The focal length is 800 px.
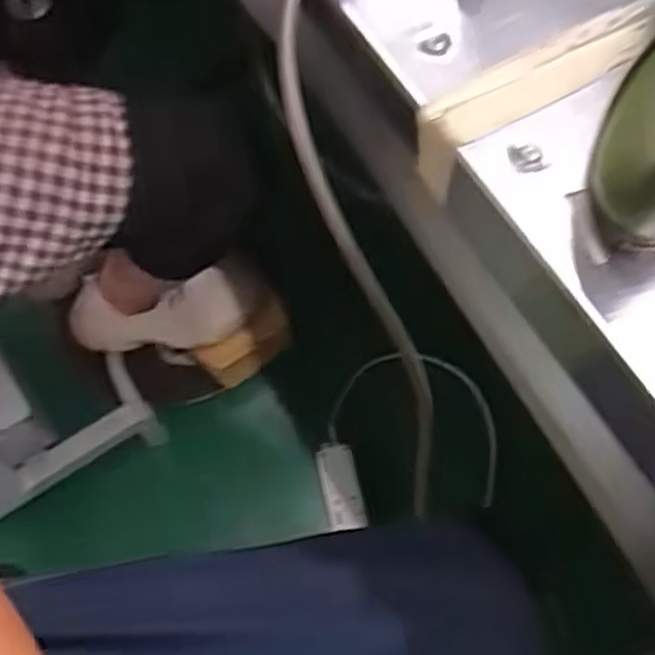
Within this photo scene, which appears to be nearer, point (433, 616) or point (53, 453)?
point (433, 616)

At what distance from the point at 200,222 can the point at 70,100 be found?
0.459 feet

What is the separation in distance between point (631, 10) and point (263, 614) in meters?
0.382

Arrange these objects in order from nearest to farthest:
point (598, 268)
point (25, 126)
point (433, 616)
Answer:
1. point (598, 268)
2. point (433, 616)
3. point (25, 126)

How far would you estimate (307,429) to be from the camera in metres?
1.151

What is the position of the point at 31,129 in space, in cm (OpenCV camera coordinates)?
(-22.6, -15.0, 64.5)

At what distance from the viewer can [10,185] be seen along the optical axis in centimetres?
63.5

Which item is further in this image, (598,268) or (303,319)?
(303,319)

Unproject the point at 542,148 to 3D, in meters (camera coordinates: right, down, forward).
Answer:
(0.104, -0.086, 0.388)

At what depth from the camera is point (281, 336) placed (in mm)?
1077

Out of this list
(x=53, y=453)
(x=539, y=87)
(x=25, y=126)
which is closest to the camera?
(x=539, y=87)

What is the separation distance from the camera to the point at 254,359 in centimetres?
109.7

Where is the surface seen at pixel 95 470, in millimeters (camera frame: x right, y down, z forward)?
(-324, 203, 1142)

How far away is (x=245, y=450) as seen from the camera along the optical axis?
3.798ft

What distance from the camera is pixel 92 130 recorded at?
2.133 feet

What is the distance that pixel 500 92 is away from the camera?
39.8cm

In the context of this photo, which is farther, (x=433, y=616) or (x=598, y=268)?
(x=433, y=616)

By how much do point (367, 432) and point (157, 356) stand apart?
0.312 m

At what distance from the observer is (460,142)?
1.259 feet

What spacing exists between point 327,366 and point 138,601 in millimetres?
668

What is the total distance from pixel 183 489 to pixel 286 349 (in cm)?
26.1

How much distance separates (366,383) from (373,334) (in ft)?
0.254

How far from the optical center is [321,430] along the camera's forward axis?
1.150 meters
